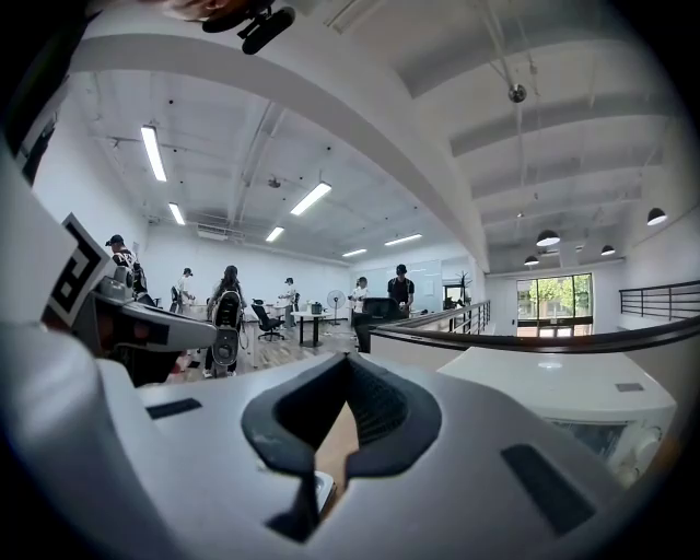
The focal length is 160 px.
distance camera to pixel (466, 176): 266cm
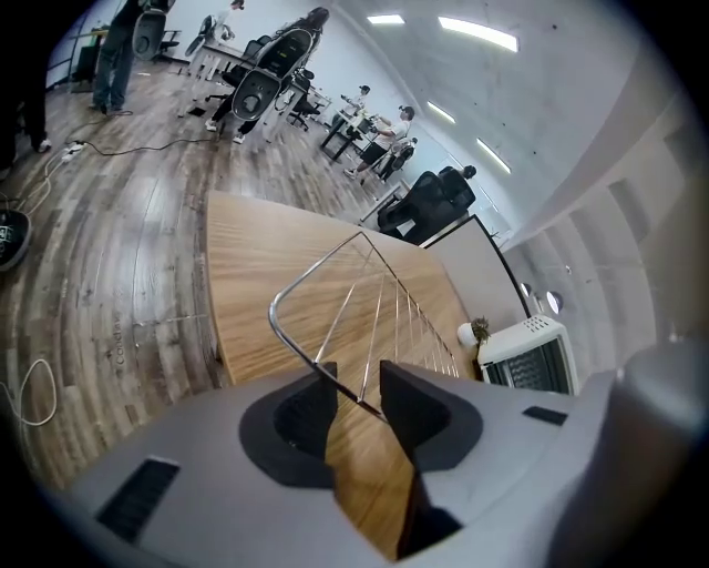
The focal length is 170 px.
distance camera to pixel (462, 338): 38cm
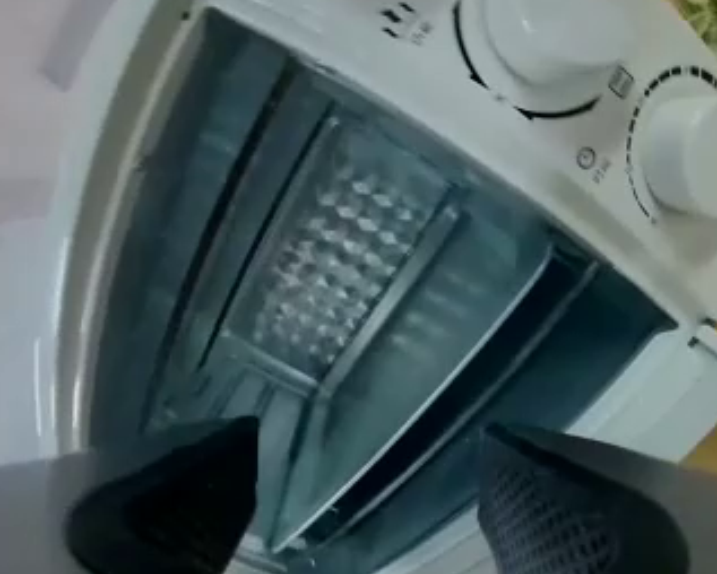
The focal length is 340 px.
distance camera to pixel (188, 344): 34cm
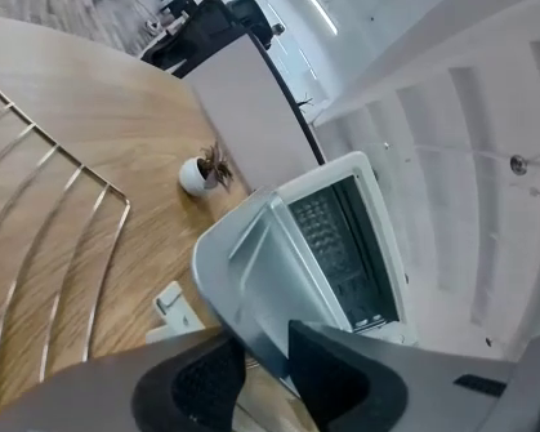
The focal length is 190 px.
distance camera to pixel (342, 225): 54cm
